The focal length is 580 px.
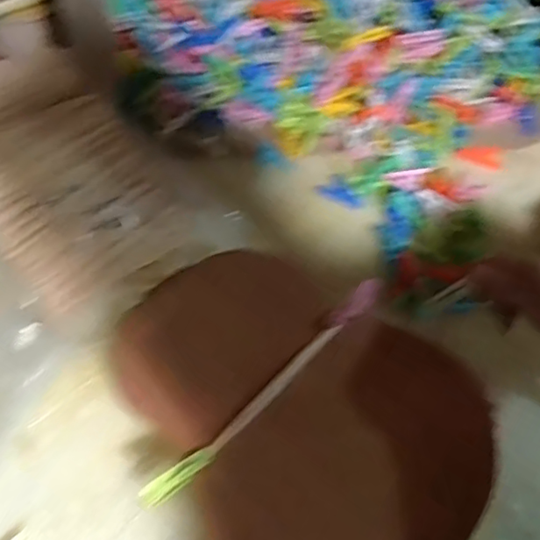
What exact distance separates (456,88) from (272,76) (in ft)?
0.796

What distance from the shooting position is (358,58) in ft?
2.427

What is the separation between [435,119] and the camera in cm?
74.1

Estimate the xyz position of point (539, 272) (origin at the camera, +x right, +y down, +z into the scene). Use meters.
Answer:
(0.220, 0.002, 0.469)

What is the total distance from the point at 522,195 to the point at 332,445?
1.460ft

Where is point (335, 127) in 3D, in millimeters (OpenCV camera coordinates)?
(82, -179, 722)

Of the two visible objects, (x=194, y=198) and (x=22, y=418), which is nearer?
(x=22, y=418)

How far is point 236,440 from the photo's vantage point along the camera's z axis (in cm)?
44.6

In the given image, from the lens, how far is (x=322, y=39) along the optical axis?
0.742 m

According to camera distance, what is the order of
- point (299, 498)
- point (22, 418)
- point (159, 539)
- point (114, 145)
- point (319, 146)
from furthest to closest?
point (319, 146) > point (114, 145) > point (22, 418) > point (159, 539) > point (299, 498)

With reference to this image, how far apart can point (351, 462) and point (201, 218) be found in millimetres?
314

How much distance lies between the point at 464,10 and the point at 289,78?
24.3cm

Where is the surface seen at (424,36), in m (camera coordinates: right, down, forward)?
(0.202, -0.306, 0.752)

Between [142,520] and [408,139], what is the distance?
52.2cm

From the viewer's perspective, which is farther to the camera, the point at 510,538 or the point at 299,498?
the point at 510,538

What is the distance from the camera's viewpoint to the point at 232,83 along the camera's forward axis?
0.766m

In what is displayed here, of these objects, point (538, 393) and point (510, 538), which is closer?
point (510, 538)

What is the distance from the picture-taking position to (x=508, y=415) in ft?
1.871

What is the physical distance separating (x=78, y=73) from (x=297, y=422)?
0.437 metres

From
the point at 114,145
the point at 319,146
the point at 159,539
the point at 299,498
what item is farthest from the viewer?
the point at 319,146

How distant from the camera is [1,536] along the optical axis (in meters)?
0.479

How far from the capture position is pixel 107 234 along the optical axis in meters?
0.580

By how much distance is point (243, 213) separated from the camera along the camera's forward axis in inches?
25.24
